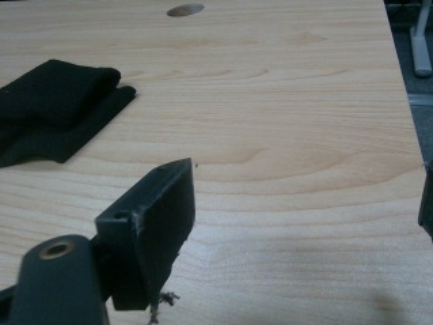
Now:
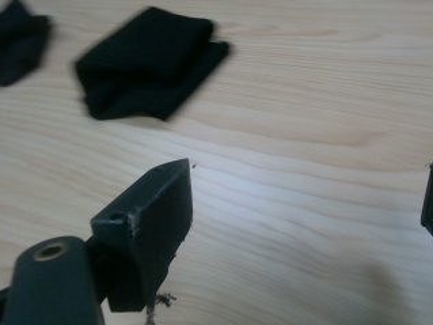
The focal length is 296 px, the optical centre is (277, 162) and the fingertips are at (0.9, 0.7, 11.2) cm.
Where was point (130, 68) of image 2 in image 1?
[23, 115]
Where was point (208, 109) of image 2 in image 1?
[107, 147]
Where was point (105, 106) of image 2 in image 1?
out of view
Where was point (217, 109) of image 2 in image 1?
[116, 146]
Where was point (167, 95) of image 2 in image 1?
[64, 138]
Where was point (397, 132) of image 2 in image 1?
[276, 146]
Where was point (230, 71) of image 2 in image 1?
[132, 112]
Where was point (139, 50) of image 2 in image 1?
[33, 98]
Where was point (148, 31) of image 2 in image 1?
[46, 81]
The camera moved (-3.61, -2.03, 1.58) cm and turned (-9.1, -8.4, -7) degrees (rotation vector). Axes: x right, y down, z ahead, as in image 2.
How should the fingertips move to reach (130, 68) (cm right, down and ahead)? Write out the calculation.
Same point in image 1: (23, 115)
Lens distortion: small
With the camera's turn undone = (23, 115) rotated by (9.1, 8.4, 7) degrees = (91, 46)
Shift in x = 91 - 130 = -39 px
Pixels from centre = 91 - 277 = -186 px
Depth = (focal length * move right - pixels from centre * move ahead) / shift = (296 * (-3.61) - (-186) * 1.58) / (-39) = (-1068.56 - (-293.88)) / (-39) = -774.68 / (-39) = 19.9 cm
Right of the camera = (x - centre x) * depth / focal length = (130 - 277) * 19.9 / 296 = -9.9 cm
Down from the camera = (y - centre y) * depth / focal length = (68 - 162) * 19.9 / 296 = -6.3 cm
Offset = (right, down, depth) - fingertips = (-9.9, -6.3, 19.9) - (0.9, 0.7, 11.2) = (-10.8, -7.0, 8.7) cm
Is that point where the fingertips would close? no
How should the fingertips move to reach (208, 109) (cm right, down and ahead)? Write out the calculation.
Same point in image 1: (107, 147)
Lens distortion: small
With the camera's turn undone = (107, 147) rotated by (9.1, 8.4, 7) degrees = (163, 84)
Shift in x = 163 - 208 = -45 px
Pixels from centre = 163 - 277 = -114 px
Depth = (focal length * move right - pixels from centre * move ahead) / shift = (296 * (-3.61) - (-114) * 1.58) / (-45) = (-1068.56 - (-180.12)) / (-45) = -888.44 / (-45) = 19.7 cm
Right of the camera = (x - centre x) * depth / focal length = (208 - 277) * 19.7 / 296 = -4.6 cm
Down from the camera = (y - centre y) * depth / focal length = (109 - 162) * 19.7 / 296 = -3.5 cm
Offset = (right, down, depth) - fingertips = (-4.6, -3.5, 19.7) - (0.9, 0.7, 11.2) = (-5.5, -4.2, 8.5) cm
Is that point where the fingertips would close? no
